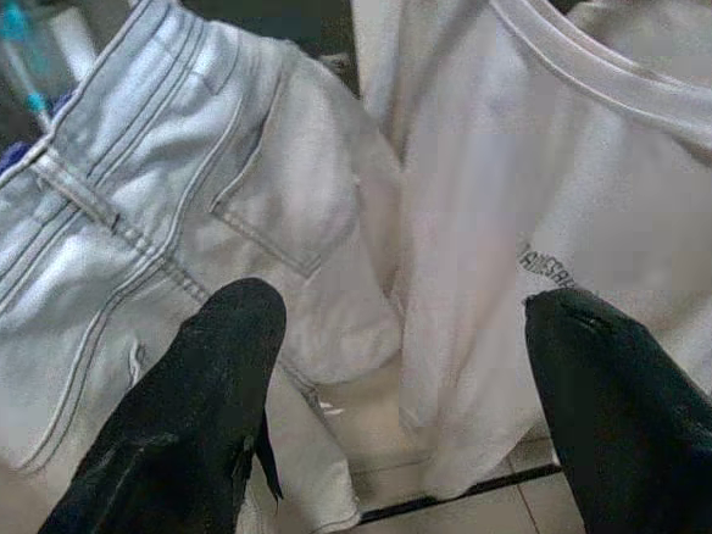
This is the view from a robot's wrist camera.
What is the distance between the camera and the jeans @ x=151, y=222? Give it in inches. 11
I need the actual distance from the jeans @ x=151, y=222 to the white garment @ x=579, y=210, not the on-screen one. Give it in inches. 12
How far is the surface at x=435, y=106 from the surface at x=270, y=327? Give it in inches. 16
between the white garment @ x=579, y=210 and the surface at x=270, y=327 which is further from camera white garment @ x=579, y=210
